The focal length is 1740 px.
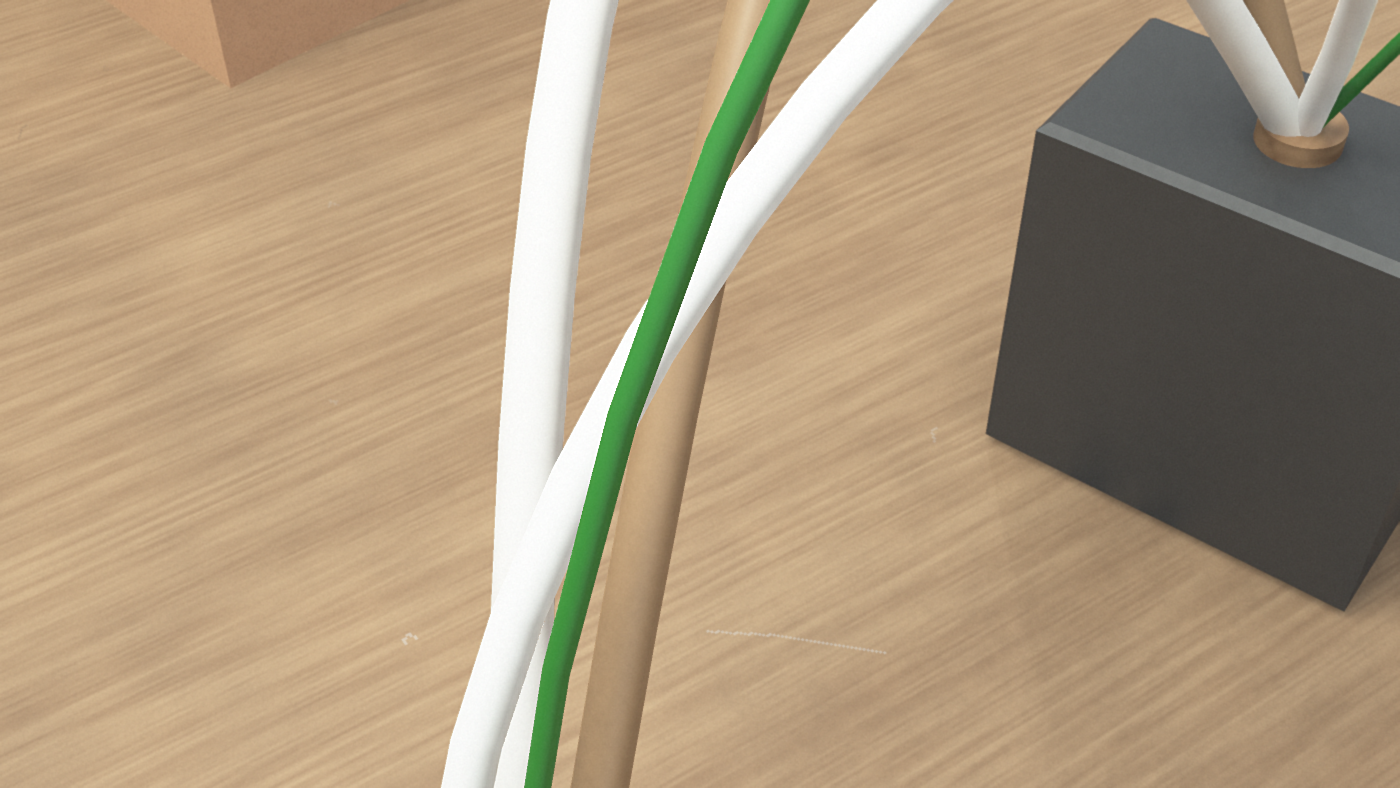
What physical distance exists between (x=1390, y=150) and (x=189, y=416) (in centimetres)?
29.6

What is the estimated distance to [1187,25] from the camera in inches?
22.83

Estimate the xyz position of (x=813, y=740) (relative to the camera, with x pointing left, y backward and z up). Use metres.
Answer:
(-0.025, -0.381, -0.076)

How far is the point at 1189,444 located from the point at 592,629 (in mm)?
144

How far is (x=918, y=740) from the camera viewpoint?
381 millimetres

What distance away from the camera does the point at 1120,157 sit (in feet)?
1.209

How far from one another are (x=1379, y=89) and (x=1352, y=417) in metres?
0.225

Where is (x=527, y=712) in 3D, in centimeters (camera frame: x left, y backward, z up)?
(2.4, -24.1, -4.4)

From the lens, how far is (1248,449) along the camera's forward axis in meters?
0.392

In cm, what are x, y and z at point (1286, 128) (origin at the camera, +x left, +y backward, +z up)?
(-12.2, -36.2, 5.5)

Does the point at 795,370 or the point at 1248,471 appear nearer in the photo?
the point at 1248,471

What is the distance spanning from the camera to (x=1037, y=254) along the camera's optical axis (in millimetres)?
397

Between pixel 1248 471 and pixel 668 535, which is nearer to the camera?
pixel 668 535

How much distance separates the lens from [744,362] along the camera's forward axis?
1.527 ft

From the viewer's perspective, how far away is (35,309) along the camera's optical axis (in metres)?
0.480

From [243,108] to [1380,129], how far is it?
1.112ft

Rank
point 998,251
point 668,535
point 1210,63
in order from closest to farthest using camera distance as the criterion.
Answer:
point 668,535, point 1210,63, point 998,251

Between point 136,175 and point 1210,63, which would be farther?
point 136,175

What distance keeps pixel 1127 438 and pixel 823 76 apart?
0.232 metres

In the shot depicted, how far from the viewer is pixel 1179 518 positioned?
419 mm

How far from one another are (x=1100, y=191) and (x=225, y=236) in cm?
25.7

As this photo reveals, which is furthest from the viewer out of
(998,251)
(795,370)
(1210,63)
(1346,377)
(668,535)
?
(998,251)

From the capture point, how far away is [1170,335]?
387mm
